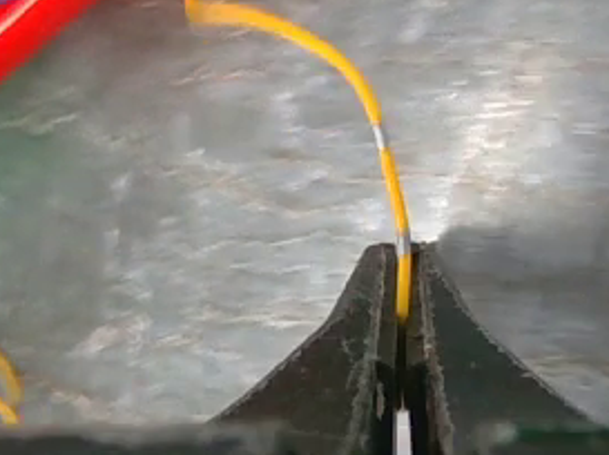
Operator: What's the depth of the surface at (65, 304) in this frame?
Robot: Maybe 20.5 centimetres.
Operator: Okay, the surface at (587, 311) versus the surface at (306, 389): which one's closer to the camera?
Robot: It looks like the surface at (306, 389) is nearer.
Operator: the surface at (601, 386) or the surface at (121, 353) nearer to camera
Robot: Pretty sure it's the surface at (601, 386).
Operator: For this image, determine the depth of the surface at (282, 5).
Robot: Estimated at 17.3 centimetres.
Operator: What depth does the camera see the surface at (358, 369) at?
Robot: Roughly 9.5 centimetres.
